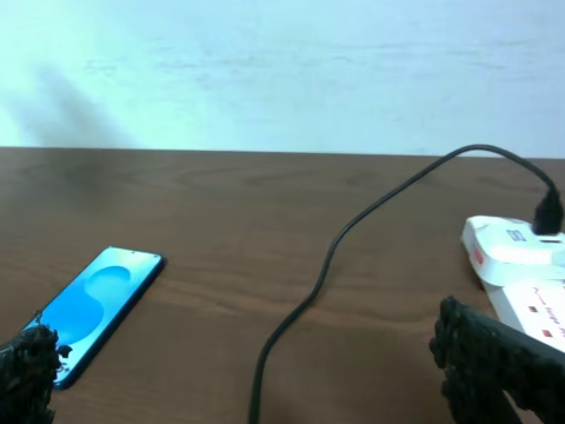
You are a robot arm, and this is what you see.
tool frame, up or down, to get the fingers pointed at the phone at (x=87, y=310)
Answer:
down
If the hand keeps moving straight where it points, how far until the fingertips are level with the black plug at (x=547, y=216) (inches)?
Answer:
approximately 7.3 in
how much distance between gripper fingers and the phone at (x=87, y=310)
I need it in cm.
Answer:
approximately 27.0 cm
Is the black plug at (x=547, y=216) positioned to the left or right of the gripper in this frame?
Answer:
right
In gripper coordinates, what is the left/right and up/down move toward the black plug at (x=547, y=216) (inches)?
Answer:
right by 9.3 in / down by 1.9 in
